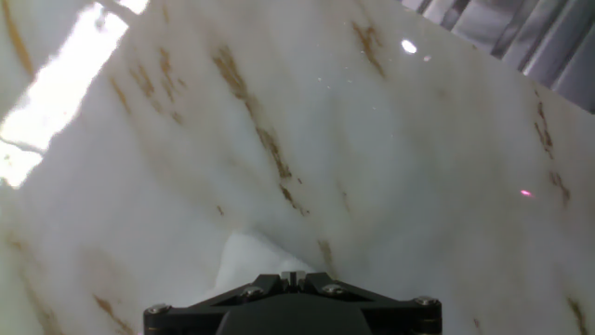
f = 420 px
Depth reading at pixel x=483, y=84, in centimetres? Tell me briefly.

It's about 30.9 cm away.

Compute the depth of pixel x=108, y=150 in camera coordinates. (in centimetres) Tell me briefly.

Approximately 29.7 cm.

What is the depth value of pixel x=357, y=226, in centimetres? Tell me briefly.

Close to 30.5 cm.

